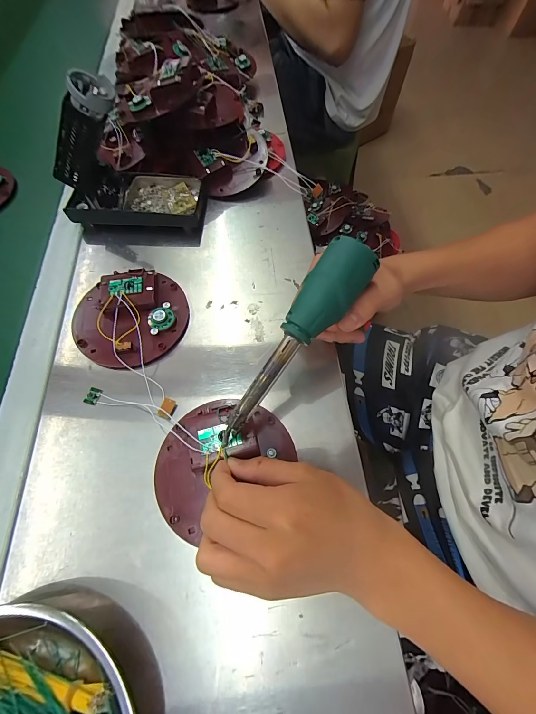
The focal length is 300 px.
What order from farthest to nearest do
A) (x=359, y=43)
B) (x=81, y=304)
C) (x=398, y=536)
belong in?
(x=359, y=43)
(x=81, y=304)
(x=398, y=536)

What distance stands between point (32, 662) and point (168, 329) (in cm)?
27.3

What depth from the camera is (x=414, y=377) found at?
452 millimetres

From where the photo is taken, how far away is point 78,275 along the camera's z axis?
0.359 meters

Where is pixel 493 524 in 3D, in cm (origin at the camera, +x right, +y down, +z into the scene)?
(21.7, 16.2, 28.6)

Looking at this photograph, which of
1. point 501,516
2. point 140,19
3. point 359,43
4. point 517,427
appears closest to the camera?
point 517,427

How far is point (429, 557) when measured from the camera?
20.8cm

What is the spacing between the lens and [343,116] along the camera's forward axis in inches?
32.49

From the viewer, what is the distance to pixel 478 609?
0.616ft

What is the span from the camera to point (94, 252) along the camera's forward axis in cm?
37.7

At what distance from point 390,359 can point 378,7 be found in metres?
0.814

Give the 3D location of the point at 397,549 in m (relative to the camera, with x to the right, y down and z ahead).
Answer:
(0.088, 0.131, 0.203)

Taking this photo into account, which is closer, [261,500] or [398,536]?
[261,500]

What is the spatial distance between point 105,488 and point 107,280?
0.214 metres

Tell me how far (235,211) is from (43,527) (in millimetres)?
404

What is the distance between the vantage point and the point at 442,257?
12.79 inches

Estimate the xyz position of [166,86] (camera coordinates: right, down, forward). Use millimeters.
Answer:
(-123, -329, 362)

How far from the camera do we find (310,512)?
183 millimetres

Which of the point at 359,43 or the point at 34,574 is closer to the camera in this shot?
the point at 34,574

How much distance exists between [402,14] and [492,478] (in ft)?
3.450

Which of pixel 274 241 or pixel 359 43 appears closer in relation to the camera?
pixel 274 241

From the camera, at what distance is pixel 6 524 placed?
249mm

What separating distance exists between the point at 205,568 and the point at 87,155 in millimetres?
433
